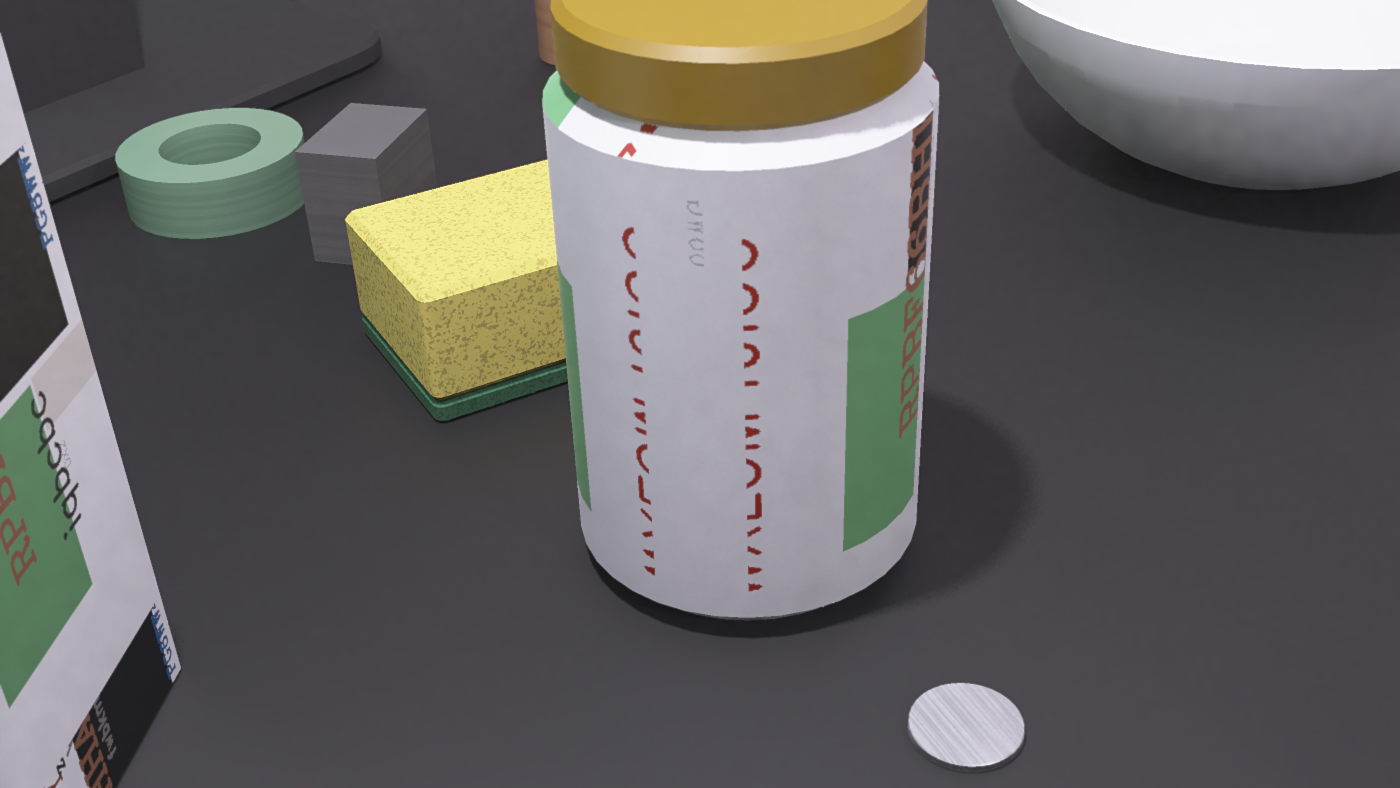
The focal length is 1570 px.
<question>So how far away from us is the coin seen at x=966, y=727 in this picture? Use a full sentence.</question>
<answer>From the lens, the coin seen at x=966, y=727 is about 30.0 cm away.</answer>
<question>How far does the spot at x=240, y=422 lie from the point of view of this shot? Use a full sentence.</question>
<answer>In camera coordinates, the spot at x=240, y=422 has a depth of 40.1 cm.</answer>
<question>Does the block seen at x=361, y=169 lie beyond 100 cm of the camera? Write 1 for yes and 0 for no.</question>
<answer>0</answer>
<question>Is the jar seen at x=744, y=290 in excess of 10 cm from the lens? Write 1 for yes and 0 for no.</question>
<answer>1</answer>
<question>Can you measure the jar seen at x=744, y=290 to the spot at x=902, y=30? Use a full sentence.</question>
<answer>As the crow flies, the jar seen at x=744, y=290 to the spot at x=902, y=30 is 5.3 cm.</answer>
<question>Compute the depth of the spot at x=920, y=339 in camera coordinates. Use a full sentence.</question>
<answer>Seen from the camera, the spot at x=920, y=339 lies at a depth of 31.3 cm.</answer>
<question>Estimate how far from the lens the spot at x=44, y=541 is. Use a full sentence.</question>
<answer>Measured from the camera, the spot at x=44, y=541 is 26.8 cm away.</answer>
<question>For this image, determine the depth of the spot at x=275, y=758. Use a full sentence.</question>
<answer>The spot at x=275, y=758 lies at roughly 30.2 cm from the camera.</answer>
